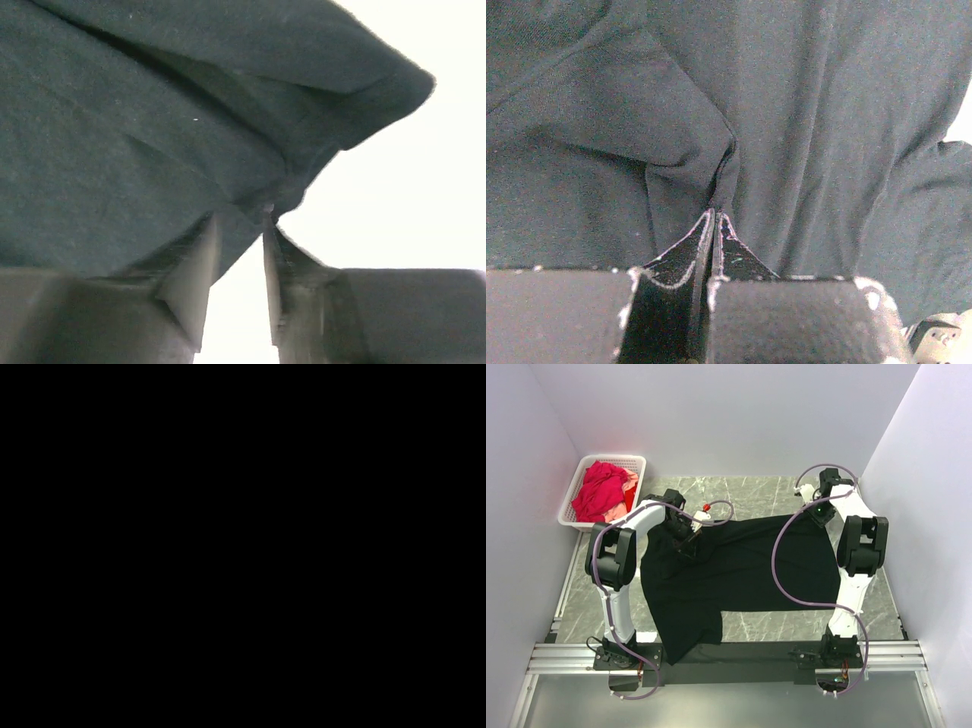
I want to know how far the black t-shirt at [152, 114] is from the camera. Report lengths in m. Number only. 0.135
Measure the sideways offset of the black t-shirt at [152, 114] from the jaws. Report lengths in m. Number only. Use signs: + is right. -0.039
